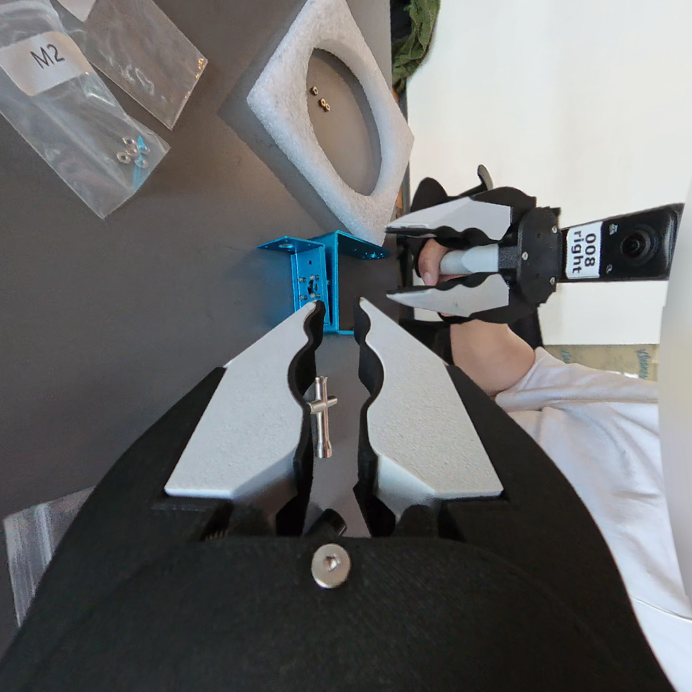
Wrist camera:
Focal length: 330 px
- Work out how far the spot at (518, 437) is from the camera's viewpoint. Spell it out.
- Seventy-six millimetres.
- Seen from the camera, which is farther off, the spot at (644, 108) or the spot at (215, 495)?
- The spot at (644, 108).
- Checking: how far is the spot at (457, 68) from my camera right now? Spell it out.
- Two thousand one hundred forty-two millimetres.
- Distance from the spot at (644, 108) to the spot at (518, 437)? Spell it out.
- Two thousand three hundred forty-three millimetres.
